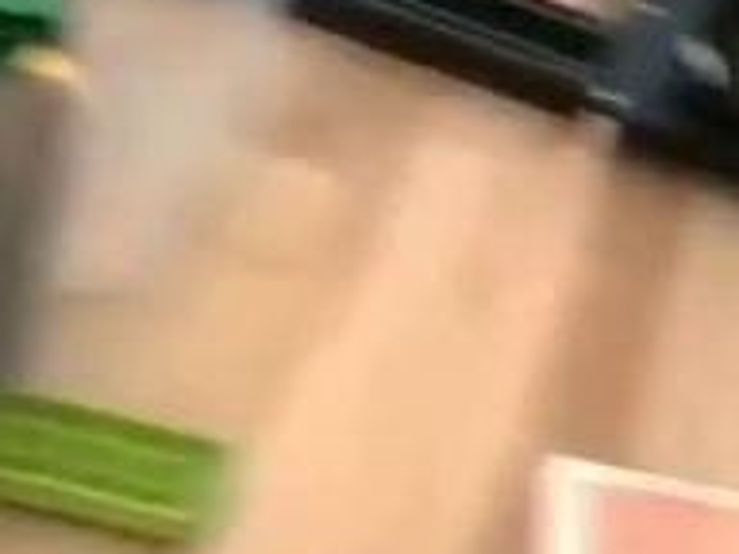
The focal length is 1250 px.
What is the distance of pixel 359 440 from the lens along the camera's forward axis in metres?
0.390

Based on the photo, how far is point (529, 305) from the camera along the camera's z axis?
45.9 cm

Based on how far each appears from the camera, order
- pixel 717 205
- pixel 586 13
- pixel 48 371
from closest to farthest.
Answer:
pixel 48 371
pixel 717 205
pixel 586 13

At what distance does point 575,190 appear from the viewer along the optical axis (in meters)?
0.529

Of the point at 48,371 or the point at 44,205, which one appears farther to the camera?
the point at 48,371

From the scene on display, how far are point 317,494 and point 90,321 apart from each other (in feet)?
0.311

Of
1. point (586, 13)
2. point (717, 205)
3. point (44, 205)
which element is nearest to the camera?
point (44, 205)

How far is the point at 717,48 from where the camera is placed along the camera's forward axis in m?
0.551

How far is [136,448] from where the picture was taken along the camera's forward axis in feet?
1.193

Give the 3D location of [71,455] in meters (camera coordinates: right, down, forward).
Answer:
(-0.077, 0.049, 0.357)

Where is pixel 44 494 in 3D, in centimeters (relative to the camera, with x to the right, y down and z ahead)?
(-8.1, 5.7, 34.5)

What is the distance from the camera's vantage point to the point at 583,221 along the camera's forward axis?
20.13 inches

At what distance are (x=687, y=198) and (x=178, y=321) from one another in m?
0.235

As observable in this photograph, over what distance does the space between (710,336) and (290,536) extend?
0.192 m

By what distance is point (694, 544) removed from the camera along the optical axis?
350 millimetres

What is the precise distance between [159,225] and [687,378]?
18.5 centimetres

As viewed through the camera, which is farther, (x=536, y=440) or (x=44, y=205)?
(x=536, y=440)

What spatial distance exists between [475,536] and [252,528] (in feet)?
0.206

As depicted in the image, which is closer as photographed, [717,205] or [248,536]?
[248,536]

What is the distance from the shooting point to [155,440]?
0.365m

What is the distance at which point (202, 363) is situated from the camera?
0.408 meters

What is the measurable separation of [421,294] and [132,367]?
104 millimetres

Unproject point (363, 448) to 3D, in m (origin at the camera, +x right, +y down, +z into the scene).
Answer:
(-0.001, 0.052, 0.389)
